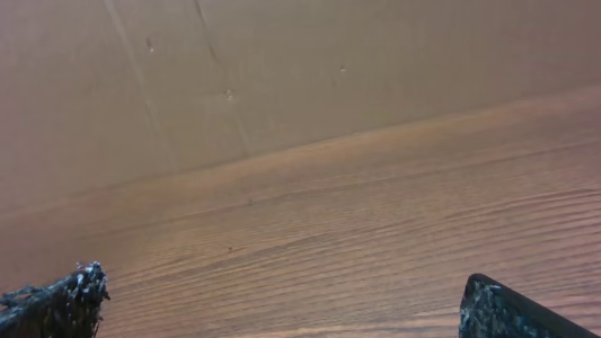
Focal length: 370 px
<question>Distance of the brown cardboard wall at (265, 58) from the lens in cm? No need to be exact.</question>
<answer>About 58 centimetres</answer>
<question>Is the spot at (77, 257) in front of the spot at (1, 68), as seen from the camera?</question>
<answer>Yep</answer>
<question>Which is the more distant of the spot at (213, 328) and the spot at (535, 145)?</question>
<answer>The spot at (535, 145)</answer>
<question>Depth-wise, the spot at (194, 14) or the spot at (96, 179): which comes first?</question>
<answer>The spot at (194, 14)</answer>
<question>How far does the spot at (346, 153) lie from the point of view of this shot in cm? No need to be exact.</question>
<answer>About 57 centimetres</answer>
